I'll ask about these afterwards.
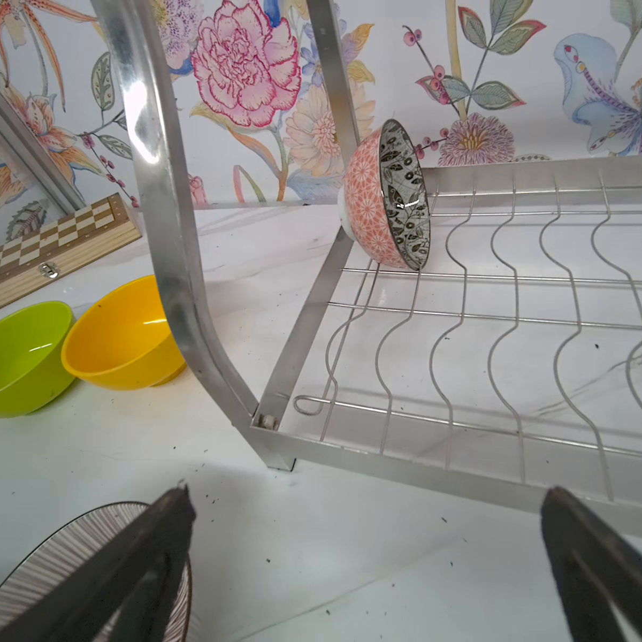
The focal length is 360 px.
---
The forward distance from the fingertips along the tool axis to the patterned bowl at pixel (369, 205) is 20.3 centimeters.
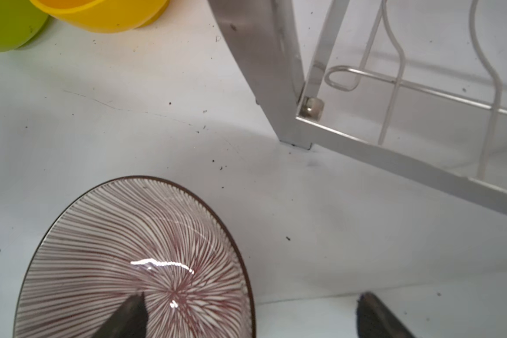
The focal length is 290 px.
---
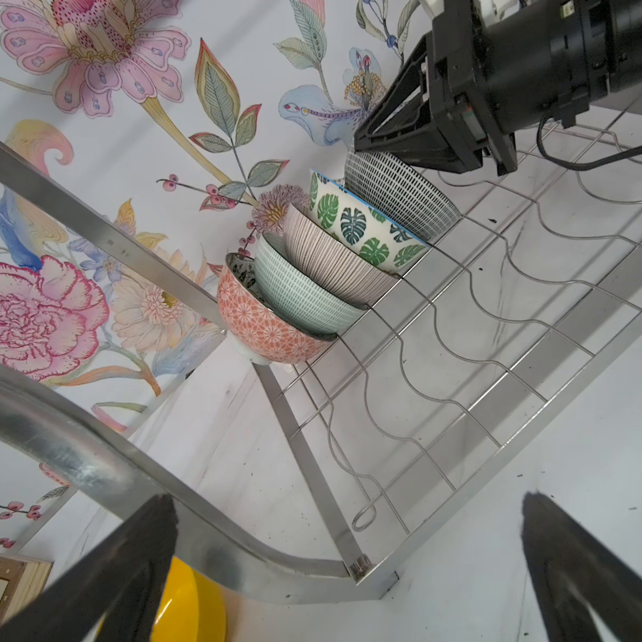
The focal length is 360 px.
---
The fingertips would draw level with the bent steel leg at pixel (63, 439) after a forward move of 3.5 centimeters.
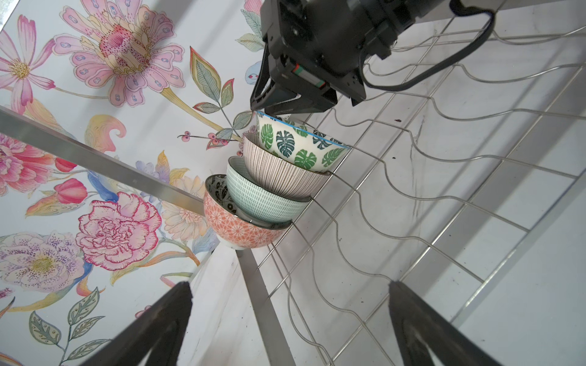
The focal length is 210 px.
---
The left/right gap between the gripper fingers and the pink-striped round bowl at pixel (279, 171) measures 0.8 centimeters to the left.
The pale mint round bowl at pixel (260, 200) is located 12.5 centimeters from the end effector's fingertips.
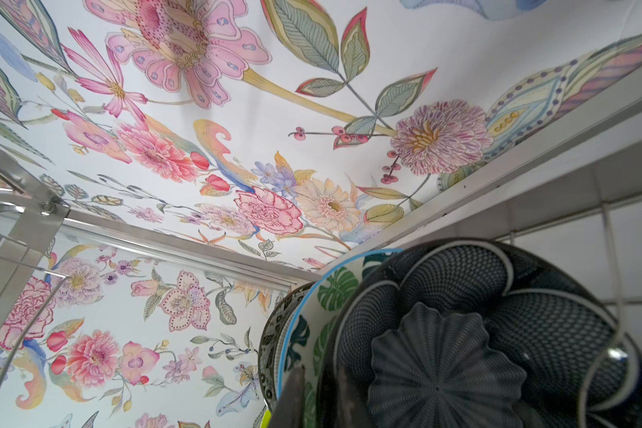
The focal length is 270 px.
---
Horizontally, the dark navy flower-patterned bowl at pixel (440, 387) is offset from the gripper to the right.
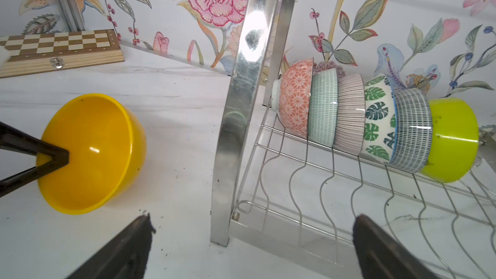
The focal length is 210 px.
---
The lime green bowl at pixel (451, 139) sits 29.0 centimeters from the gripper's fingertips.
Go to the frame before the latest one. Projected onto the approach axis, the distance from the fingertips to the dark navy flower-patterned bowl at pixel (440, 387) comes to 1.3 centimeters.
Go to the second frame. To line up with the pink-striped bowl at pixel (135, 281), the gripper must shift left.
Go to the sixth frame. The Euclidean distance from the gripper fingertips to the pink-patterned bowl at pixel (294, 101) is 20.1 centimeters.
